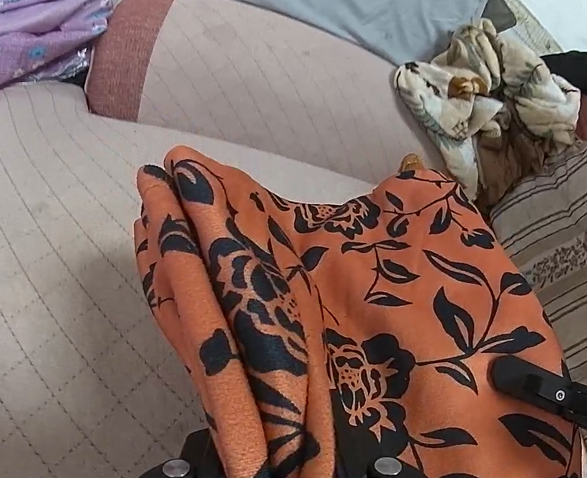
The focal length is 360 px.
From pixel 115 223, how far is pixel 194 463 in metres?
0.253

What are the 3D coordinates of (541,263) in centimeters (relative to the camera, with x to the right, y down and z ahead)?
(44.4, 2.2, 52.3)

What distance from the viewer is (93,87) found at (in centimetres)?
42.9

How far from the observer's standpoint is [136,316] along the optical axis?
0.221 metres

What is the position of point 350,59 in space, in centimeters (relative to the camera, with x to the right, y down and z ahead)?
(9.9, -31.4, 55.6)

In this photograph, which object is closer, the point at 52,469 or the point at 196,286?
the point at 196,286

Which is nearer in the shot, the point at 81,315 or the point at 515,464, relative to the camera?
the point at 515,464

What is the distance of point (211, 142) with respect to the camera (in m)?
0.481

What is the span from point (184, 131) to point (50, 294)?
31.3 centimetres

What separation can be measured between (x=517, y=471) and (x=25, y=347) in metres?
0.277

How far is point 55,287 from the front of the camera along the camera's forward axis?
205mm

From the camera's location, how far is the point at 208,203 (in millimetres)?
114

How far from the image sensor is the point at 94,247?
0.248 m

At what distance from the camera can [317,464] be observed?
0.234ft

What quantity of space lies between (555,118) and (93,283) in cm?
73.3

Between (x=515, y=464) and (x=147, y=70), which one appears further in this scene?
(x=147, y=70)

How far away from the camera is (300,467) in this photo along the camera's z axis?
0.073m
